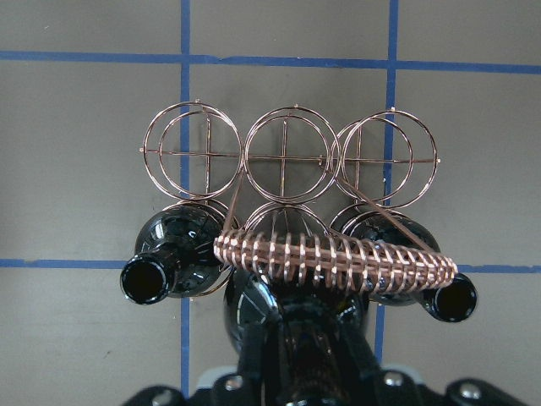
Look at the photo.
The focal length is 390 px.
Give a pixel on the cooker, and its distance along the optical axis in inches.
I can't find the cooker in this picture.
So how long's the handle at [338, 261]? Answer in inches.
3.7 in
